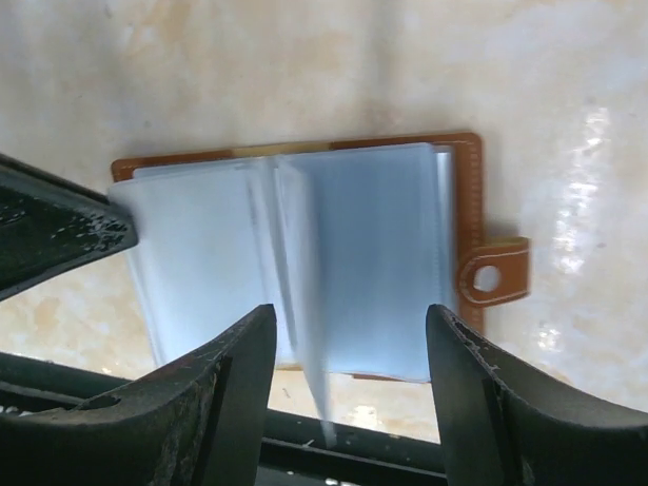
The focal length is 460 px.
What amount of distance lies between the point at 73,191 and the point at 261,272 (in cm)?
7.7

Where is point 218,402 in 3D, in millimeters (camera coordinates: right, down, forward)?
(-20, 30, 88)

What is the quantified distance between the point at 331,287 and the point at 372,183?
0.156ft

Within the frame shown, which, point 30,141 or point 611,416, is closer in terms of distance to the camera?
point 611,416

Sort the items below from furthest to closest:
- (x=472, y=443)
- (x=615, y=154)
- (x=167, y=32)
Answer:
1. (x=167, y=32)
2. (x=615, y=154)
3. (x=472, y=443)

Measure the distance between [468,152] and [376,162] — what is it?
1.38 inches

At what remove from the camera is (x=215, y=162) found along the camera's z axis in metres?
0.196

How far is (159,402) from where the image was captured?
7.4 centimetres

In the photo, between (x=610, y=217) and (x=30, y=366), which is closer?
(x=610, y=217)

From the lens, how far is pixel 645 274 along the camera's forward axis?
166 millimetres

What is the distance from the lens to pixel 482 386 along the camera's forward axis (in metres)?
0.082

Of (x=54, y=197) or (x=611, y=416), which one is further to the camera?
(x=54, y=197)

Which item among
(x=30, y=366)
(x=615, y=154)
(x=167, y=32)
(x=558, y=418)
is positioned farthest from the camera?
(x=30, y=366)

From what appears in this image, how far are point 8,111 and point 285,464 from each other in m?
0.218

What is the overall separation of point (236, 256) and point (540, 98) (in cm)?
13.7

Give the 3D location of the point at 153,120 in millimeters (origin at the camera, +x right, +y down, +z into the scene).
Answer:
(-73, -53, 204)

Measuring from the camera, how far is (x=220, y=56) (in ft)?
0.616

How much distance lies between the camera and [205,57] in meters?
0.190

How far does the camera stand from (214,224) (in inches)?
7.92

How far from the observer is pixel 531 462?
58 mm

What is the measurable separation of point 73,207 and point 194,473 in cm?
12.0

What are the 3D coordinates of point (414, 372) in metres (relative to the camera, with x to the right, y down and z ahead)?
(0.039, 0.056, 0.192)

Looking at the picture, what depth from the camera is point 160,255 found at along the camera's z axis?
21.2 centimetres
